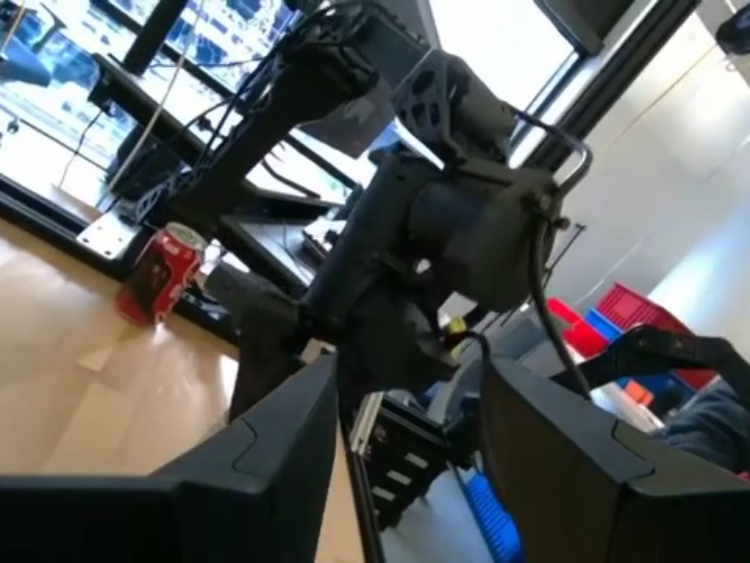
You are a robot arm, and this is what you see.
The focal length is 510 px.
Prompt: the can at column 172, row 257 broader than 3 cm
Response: Yes

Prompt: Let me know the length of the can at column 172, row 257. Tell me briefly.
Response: Around 13.0 cm, longest side.

